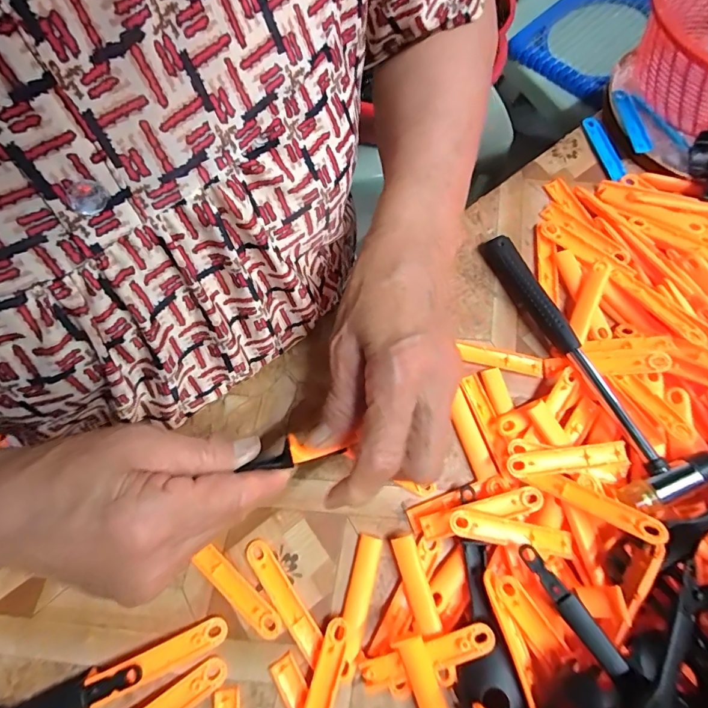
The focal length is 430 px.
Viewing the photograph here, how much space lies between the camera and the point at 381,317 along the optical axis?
21.4 cm

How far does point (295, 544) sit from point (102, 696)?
12.5 cm

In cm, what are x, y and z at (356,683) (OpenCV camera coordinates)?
(0.1, 18.7, 26.2)

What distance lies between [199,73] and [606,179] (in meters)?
0.352

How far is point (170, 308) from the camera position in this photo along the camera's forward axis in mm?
210

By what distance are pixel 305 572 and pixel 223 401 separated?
0.122 meters

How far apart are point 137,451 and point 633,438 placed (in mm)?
288

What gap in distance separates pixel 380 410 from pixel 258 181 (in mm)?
123

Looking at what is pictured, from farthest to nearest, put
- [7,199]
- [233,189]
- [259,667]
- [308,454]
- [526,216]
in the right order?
[526,216]
[259,667]
[308,454]
[233,189]
[7,199]

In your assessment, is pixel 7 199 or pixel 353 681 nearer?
pixel 7 199

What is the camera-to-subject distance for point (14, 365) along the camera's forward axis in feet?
0.594

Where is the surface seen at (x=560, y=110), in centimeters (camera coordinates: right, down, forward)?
(38.8, -46.2, 77.7)

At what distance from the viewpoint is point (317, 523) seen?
0.285 meters

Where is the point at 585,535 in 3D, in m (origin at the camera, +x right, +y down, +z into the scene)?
(0.138, 0.106, 0.268)

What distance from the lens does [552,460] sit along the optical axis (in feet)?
0.906

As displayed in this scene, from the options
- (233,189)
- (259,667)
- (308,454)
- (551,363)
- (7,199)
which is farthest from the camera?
(551,363)

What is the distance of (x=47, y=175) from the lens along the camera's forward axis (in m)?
0.142

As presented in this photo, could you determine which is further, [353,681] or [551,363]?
[551,363]

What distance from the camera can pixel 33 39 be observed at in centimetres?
11.9

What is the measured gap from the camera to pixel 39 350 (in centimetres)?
18.0

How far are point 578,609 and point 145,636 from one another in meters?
0.245

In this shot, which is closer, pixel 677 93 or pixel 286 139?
pixel 286 139

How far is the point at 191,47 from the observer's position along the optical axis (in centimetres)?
14.8
